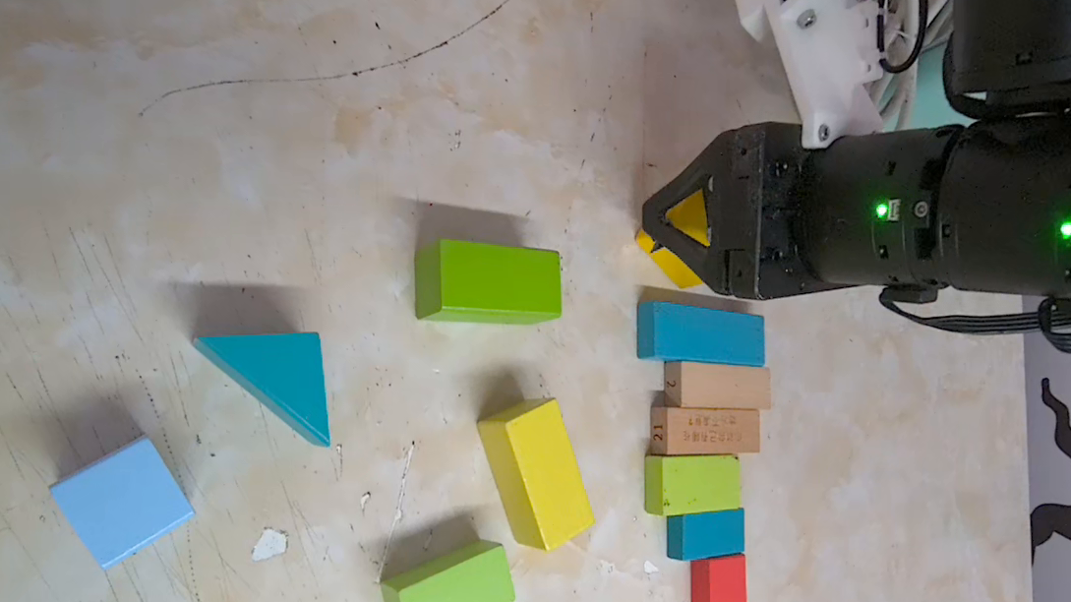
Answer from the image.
width of the yellow cube near (528, 440) in scene: 4 cm
